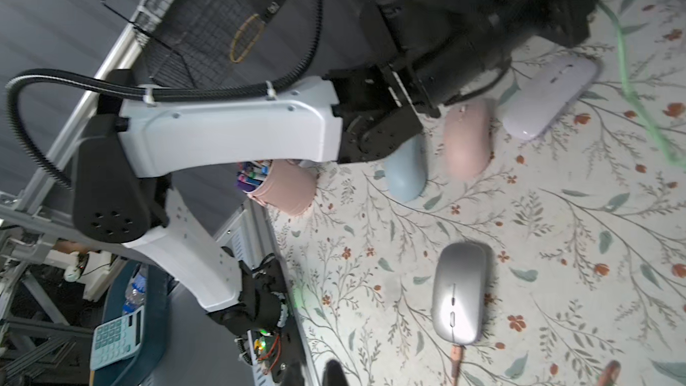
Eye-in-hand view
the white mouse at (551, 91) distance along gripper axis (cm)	35
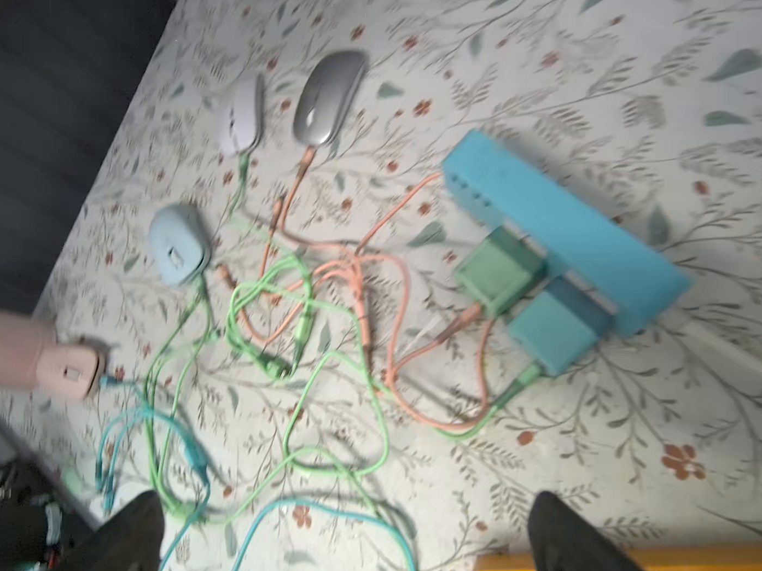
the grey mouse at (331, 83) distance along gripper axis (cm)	37
